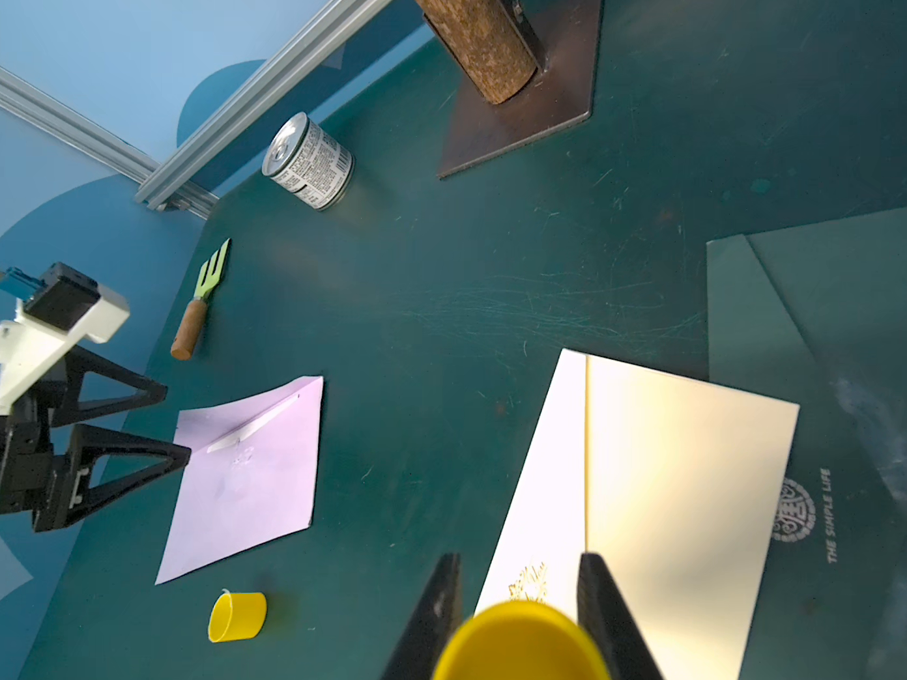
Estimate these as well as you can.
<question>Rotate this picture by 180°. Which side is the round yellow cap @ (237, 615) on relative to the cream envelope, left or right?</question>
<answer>Right.</answer>
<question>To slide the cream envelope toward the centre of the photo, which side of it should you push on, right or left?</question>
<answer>Right.</answer>
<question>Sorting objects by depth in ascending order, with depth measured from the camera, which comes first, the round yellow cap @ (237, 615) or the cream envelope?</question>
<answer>The cream envelope.</answer>
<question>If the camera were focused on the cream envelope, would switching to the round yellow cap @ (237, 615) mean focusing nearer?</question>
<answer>No.</answer>
